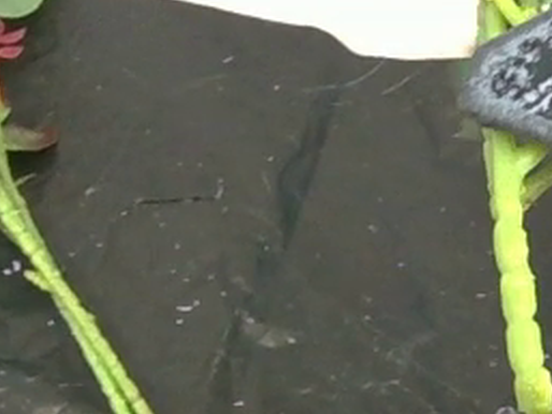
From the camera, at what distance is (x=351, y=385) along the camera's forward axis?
1.253 feet

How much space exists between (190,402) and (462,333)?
11.7 cm

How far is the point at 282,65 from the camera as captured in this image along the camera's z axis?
49.5 cm

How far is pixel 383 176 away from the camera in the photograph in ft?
1.507

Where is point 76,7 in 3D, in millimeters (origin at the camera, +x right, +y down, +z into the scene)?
(-91, -95, 508)

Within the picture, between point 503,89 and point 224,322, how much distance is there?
0.252m

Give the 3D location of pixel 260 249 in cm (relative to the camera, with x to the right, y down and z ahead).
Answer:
(-0.5, 1.9, 42.1)

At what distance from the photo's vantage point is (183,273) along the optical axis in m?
0.408

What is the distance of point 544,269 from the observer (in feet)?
1.386

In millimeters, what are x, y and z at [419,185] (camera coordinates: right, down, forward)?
(69, -11, 457)

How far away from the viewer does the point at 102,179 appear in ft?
1.434

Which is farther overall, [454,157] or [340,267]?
[454,157]

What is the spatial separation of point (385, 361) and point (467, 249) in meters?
0.075

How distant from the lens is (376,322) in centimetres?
40.2

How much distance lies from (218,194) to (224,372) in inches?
3.56

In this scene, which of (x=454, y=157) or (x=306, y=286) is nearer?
(x=306, y=286)

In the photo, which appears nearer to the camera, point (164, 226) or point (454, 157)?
point (164, 226)

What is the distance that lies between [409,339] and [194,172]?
123 mm

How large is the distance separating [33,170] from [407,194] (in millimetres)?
161

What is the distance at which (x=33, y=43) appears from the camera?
48.8 cm

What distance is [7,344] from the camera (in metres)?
0.380
